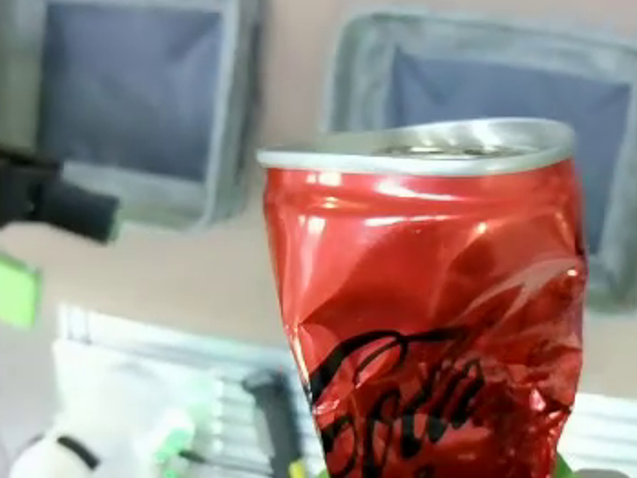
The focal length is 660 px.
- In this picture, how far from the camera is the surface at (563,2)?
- 520 mm
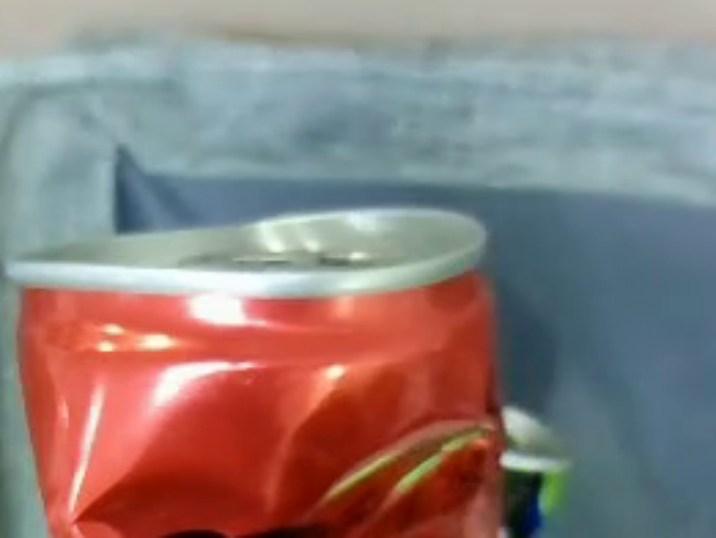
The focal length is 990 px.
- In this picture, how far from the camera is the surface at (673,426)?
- 294 mm
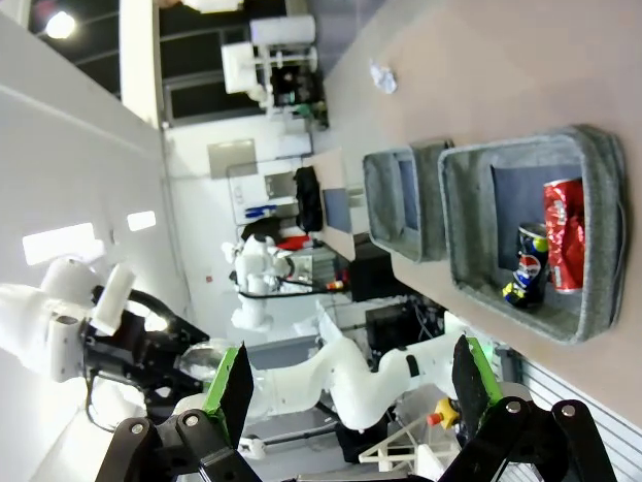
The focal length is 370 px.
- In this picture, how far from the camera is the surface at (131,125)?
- 4345 mm
